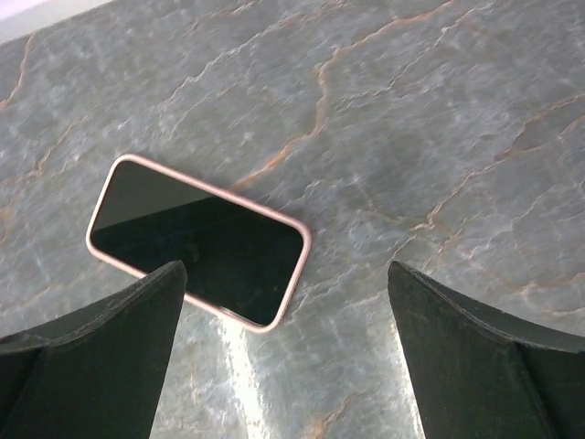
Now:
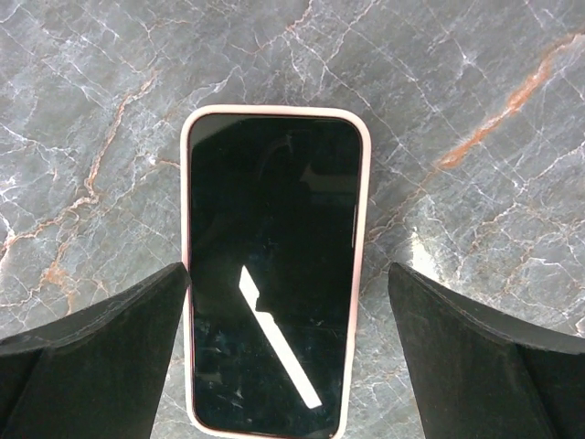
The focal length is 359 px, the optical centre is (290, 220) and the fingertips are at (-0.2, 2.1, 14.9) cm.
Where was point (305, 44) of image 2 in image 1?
[168, 112]
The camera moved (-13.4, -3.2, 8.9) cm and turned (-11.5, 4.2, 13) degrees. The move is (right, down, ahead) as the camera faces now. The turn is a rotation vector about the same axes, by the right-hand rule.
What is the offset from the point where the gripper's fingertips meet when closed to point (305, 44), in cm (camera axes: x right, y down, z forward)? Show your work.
Same point in image 1: (168, 112)
Lens distortion: small
Corrected for the turn = (168, 112) rotated by (11.5, -4.2, -13) degrees = (94, 61)
Parallax in x = 94 − 305 = -211 px
Pixels from centre = 94 − 290 = -196 px
Depth = (focal length × move right − pixels from centre × move ahead) ÷ parallax = (359 × (-13.4) − (-196) × 8.9) ÷ (-211) = (-4810.6 − (-1744.4)) ÷ (-211) = -3066.2 ÷ (-211) = 14.5 cm
Right of the camera = (x − centre x) × depth ÷ focal length = (305 − 290) × 14.5 ÷ 359 = 0.6 cm
Down from the camera = (y − centre y) × depth ÷ focal length = (44 − 220) × 14.5 ÷ 359 = -7.1 cm
Offset = (right, down, depth) − fingertips = (0.6, -7.1, 14.5) − (-0.2, 2.1, 14.9) = (0.8, -9.2, -0.4) cm
Between the fingers? no
